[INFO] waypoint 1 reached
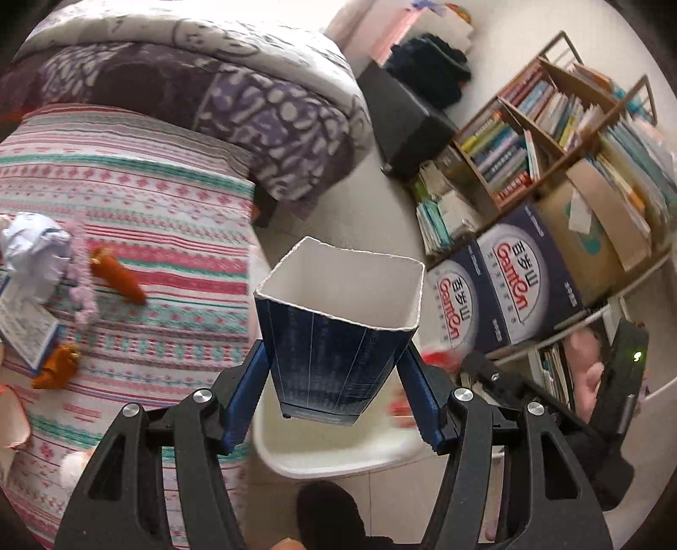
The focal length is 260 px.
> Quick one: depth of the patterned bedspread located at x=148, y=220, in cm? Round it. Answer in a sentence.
The distance from the camera to the patterned bedspread located at x=148, y=220 is 23 centimetres.
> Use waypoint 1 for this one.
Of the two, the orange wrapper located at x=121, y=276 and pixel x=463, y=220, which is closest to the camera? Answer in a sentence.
Between the orange wrapper located at x=121, y=276 and pixel x=463, y=220, the one that comes first in depth is the orange wrapper located at x=121, y=276.
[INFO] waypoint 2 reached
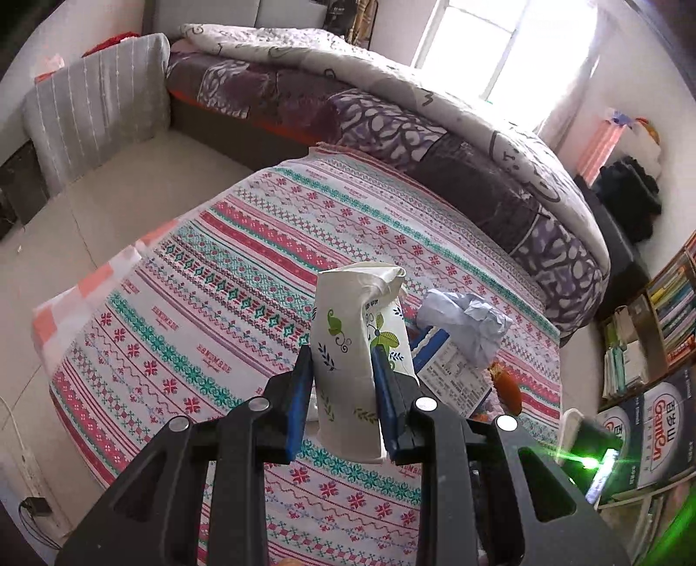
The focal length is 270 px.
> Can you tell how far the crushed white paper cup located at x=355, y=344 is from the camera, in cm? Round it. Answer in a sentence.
From the viewpoint of this photo, the crushed white paper cup located at x=355, y=344 is 11 centimetres away.
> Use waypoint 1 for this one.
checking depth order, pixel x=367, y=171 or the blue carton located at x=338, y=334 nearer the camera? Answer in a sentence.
Of pixel x=367, y=171 and the blue carton located at x=338, y=334, the lower depth value goes to the blue carton located at x=338, y=334.
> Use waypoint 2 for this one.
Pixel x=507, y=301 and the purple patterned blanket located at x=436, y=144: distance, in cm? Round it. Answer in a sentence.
As the crow flies, pixel x=507, y=301 to the purple patterned blanket located at x=436, y=144 is 34 centimetres.
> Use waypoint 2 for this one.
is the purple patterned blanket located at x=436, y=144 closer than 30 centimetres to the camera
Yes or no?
no
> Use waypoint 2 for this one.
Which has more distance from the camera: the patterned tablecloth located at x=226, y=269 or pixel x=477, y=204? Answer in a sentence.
Of pixel x=477, y=204 and the patterned tablecloth located at x=226, y=269, the one farther from the camera is pixel x=477, y=204.
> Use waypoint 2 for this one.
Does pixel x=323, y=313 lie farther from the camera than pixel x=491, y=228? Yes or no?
no
